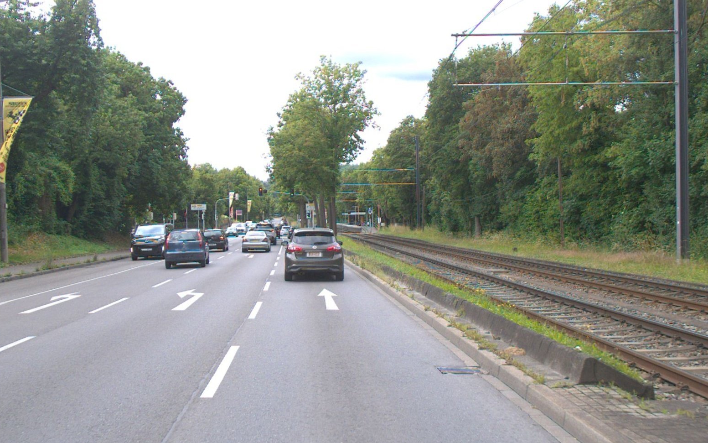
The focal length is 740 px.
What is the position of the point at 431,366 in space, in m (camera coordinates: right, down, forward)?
(0.89, 1.58, 8.45)

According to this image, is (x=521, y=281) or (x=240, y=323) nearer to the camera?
(x=240, y=323)

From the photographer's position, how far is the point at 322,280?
71.5 feet

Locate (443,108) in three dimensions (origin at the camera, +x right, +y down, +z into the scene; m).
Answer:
(7.11, -8.52, 58.70)

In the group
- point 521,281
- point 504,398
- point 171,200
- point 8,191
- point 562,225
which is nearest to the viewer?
point 504,398

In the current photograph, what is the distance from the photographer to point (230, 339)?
10.2 meters

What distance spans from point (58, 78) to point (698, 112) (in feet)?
92.3

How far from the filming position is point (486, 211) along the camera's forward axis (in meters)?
57.2

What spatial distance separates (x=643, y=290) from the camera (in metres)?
17.3

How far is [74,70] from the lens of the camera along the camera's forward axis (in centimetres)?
3234

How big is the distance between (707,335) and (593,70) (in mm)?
22995

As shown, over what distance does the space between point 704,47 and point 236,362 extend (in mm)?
22924

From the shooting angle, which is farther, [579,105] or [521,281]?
[579,105]

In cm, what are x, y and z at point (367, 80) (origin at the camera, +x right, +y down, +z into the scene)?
(112, -1131, 6205)

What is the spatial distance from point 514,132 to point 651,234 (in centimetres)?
1452

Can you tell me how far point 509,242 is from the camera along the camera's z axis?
44.6 metres

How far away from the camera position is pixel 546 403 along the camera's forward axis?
6503mm

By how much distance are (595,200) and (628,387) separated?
1188 inches

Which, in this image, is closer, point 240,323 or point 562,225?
point 240,323

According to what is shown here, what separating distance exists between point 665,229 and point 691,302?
15604 mm

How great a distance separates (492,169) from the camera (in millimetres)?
53011

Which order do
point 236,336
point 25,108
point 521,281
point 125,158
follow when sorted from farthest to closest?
point 125,158 > point 25,108 > point 521,281 > point 236,336

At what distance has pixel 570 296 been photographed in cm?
1616
